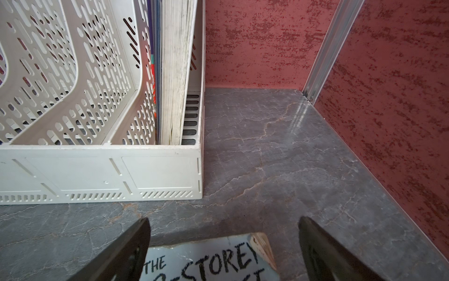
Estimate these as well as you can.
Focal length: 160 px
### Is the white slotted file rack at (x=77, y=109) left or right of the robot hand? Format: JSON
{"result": "left"}

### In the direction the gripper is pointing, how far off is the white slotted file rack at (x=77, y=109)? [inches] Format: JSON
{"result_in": 5}

